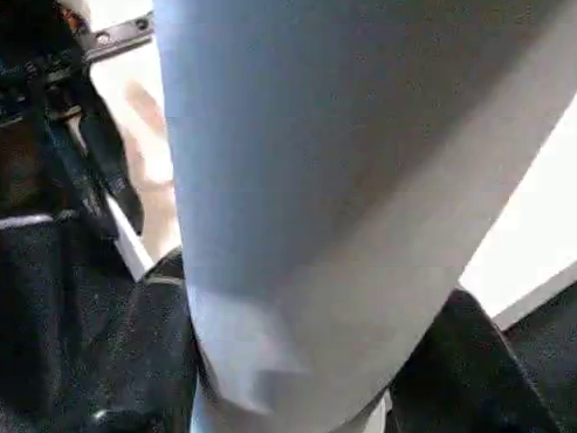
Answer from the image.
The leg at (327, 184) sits 4.8 centimeters from the camera.
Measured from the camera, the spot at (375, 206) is 5.0 centimeters away.
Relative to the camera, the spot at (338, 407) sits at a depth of 7.9 centimeters.
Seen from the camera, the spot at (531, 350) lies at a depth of 18.8 centimeters.
